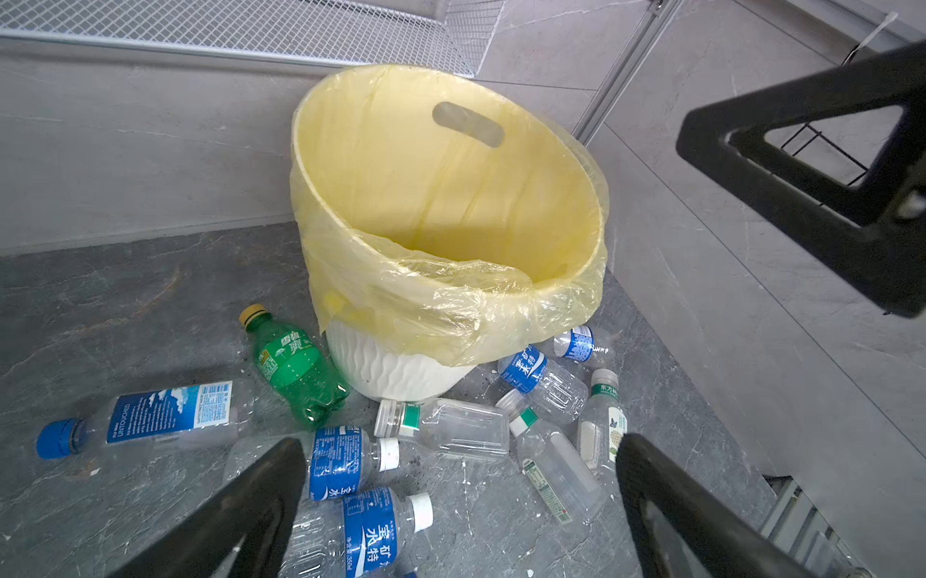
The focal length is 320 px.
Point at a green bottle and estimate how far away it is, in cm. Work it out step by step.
Pixel: (294, 366)
Edge pixels: (247, 307), (330, 411)
Size in the image = √((330 - 247)² + (411 - 307)²) = 133 px
Physical size ≈ 16.2 cm
Distance from the camera = focal length × physical size / size in the image = 320 × 16.2 / 133 = 39.0 cm
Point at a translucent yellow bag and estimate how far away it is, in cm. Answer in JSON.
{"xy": [451, 197], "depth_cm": 45.0}
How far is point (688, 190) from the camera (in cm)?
62.6
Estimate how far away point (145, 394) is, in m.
0.315
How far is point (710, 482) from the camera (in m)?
0.521
